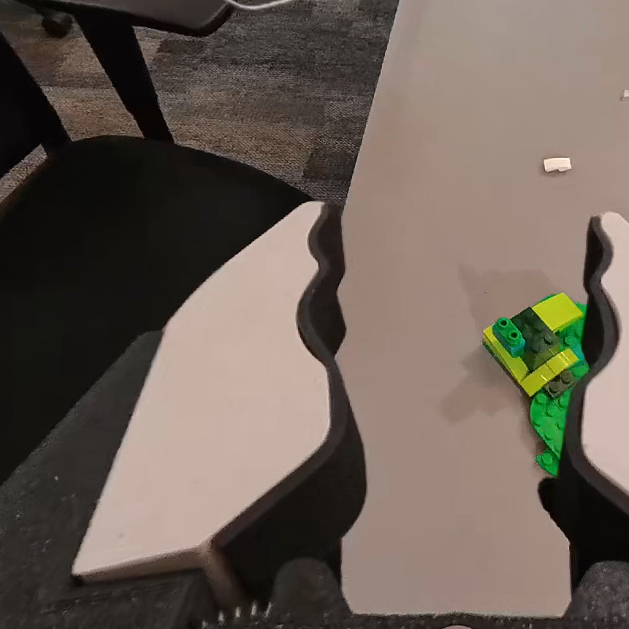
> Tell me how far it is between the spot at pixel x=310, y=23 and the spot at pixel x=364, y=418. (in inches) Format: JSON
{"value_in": 61.4}
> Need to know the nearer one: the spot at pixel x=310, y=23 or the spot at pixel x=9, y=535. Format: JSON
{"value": "spot at pixel x=9, y=535"}
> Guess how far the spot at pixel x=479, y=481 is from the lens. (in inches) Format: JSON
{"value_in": 11.0}
